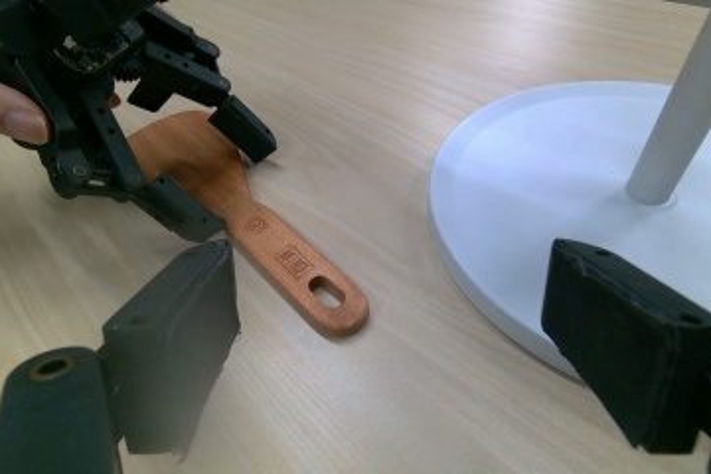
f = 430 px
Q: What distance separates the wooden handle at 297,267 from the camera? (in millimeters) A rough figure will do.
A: ~198 mm.
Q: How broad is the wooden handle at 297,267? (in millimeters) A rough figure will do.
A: ~24 mm.
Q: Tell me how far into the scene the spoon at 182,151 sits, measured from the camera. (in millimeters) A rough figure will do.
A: ~270 mm.
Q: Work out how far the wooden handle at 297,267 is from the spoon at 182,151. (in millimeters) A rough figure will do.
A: ~128 mm.
